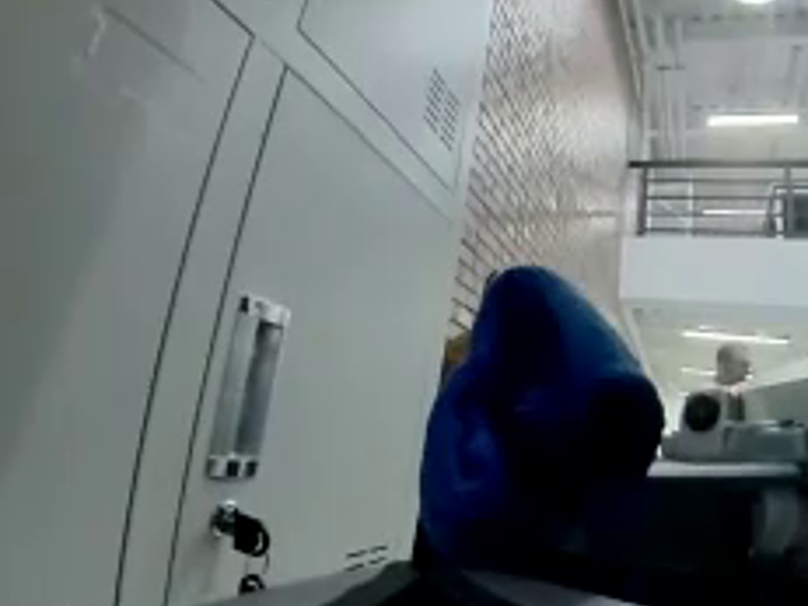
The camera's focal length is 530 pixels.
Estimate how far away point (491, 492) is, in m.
0.115
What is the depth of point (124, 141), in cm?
21.9
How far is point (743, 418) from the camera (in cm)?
20.7
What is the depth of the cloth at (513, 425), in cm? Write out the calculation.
True size ≈ 5.1 cm
Endpoints: (439, 390), (635, 482)
Apparent size = √((635 − 439)² + (482 − 390)²) = 217 px
Depth = focal length × true size ÷ apparent size = 530 × 5.1 ÷ 217 = 12.5 cm
